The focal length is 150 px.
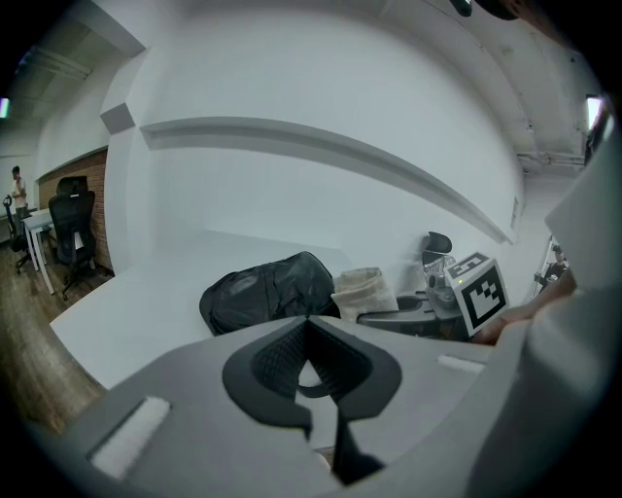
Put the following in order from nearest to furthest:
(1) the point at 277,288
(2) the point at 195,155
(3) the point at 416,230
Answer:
(1) the point at 277,288 → (2) the point at 195,155 → (3) the point at 416,230

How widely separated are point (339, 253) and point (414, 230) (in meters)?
0.730

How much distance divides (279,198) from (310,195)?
0.206 meters

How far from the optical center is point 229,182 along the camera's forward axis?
0.854 m

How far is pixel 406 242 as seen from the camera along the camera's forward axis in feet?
3.708

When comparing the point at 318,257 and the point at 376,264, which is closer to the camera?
the point at 318,257

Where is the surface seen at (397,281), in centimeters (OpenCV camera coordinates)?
(84.2, 32.5, 125.0)

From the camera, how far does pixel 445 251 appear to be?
1.010 meters

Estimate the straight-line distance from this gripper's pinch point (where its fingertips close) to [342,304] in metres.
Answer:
0.101

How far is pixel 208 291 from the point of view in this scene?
313 millimetres

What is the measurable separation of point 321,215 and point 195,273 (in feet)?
2.611

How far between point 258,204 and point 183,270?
2.049 ft

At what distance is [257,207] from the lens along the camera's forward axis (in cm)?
92.8

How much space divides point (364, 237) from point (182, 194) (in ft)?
4.571

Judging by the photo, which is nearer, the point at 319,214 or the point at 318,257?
the point at 318,257

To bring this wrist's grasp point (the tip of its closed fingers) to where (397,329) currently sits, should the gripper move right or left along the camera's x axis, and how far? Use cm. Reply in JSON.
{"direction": "right", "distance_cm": 10.1}

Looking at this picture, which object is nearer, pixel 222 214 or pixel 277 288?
pixel 277 288

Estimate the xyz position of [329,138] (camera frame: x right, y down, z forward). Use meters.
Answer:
(0.129, -0.673, 0.782)

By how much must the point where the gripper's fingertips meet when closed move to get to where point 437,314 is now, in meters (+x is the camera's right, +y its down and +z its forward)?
(0.142, 0.025, 0.020)

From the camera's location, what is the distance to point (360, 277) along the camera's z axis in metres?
0.197

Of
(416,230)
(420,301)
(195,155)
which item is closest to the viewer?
(420,301)

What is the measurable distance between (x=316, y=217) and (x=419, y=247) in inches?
39.38

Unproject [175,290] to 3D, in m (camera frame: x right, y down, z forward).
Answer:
(-0.396, 0.128, 0.337)

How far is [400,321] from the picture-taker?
0.148 metres

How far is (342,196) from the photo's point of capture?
0.966 meters

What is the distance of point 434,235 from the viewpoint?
3.382 ft

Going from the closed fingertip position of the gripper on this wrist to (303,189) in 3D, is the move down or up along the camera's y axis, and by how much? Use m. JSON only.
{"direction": "up", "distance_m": 0.435}
